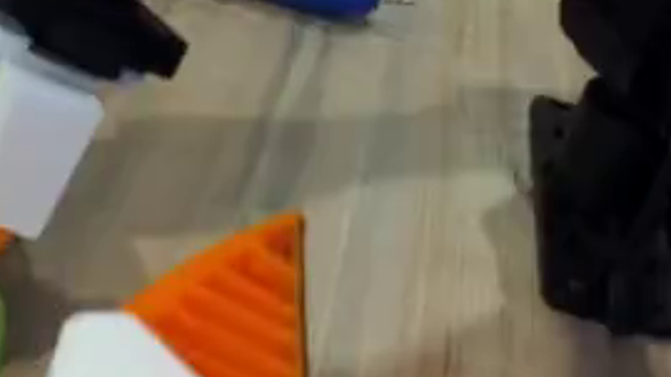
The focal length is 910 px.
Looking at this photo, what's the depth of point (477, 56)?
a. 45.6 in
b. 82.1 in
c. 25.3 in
c
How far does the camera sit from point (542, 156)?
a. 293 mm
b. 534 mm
b
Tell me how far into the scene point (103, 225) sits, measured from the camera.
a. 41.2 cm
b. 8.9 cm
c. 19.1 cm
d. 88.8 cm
a
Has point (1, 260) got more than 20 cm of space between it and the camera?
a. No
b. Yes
b
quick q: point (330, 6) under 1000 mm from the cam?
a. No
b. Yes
b
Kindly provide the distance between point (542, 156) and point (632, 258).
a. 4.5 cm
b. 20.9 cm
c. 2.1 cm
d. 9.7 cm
d
